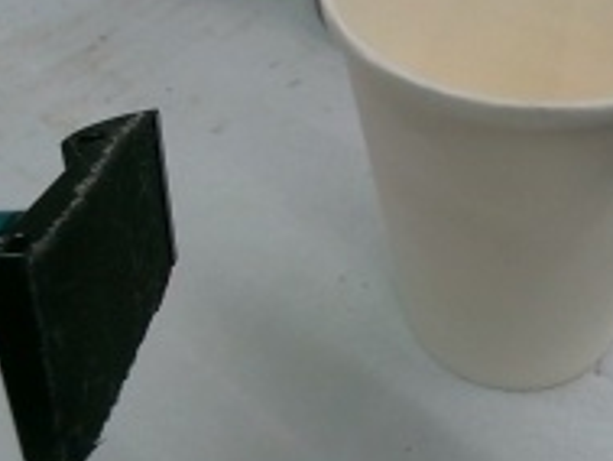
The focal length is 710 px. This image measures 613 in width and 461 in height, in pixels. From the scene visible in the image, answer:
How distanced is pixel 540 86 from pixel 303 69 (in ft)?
0.373

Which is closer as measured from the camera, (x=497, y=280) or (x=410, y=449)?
(x=497, y=280)

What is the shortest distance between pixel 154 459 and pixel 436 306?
0.230 feet

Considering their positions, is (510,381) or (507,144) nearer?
(507,144)

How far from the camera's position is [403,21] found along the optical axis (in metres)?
0.133

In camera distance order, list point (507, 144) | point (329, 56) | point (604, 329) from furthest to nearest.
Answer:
point (329, 56), point (604, 329), point (507, 144)

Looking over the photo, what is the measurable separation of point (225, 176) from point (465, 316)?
99 millimetres

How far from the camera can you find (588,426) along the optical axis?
0.151m

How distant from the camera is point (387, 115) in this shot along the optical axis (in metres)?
0.105

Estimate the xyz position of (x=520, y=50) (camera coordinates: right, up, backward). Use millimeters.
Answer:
(46, 39, -148)

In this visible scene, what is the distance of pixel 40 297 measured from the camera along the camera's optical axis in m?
0.069

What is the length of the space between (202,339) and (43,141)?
0.103 meters

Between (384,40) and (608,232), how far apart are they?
5.4 centimetres

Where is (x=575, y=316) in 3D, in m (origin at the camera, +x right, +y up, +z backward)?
(0.054, -0.017, -0.137)

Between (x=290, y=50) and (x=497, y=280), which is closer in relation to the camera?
(x=497, y=280)

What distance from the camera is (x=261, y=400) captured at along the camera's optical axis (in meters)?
0.166

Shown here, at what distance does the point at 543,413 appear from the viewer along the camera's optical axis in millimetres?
154

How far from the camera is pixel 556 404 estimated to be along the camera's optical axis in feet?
0.510

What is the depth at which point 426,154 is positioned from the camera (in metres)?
0.104

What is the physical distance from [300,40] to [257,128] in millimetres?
51

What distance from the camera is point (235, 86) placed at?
0.815 ft

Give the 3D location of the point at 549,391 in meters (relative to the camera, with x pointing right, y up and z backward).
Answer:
(0.055, -0.036, -0.157)

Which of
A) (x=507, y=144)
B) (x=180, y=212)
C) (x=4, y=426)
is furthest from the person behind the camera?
(x=180, y=212)
